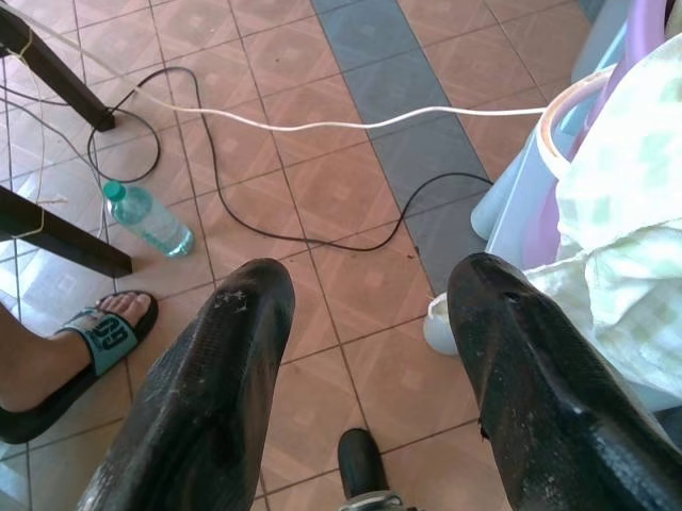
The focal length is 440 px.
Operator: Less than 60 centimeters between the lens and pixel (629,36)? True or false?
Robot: true
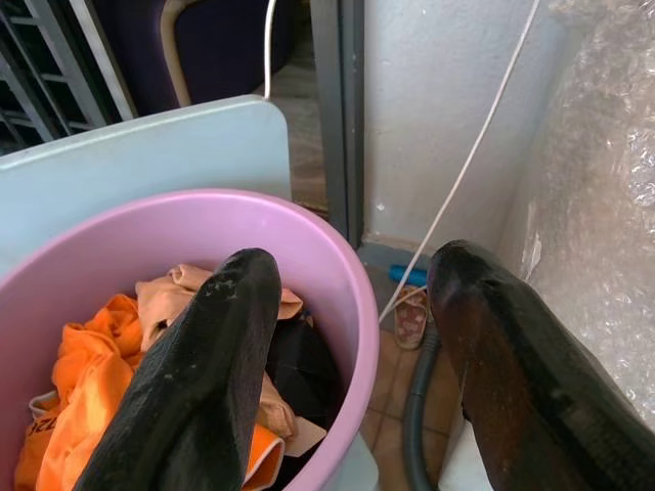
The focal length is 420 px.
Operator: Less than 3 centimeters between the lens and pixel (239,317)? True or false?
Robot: false
